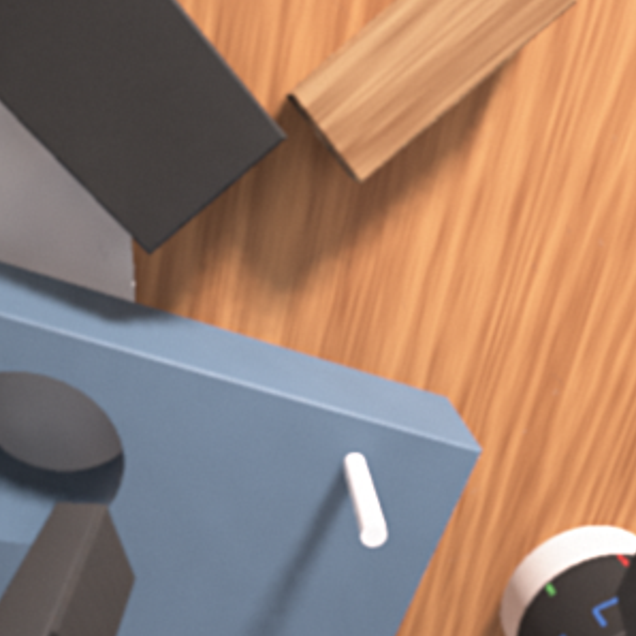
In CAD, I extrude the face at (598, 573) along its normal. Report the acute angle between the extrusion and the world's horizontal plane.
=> 0 degrees
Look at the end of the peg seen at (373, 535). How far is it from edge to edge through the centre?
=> 0.5 cm
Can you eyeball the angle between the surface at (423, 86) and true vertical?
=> 90 degrees
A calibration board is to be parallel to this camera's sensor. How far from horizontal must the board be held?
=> 18 degrees
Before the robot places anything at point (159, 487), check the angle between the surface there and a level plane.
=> 0 degrees
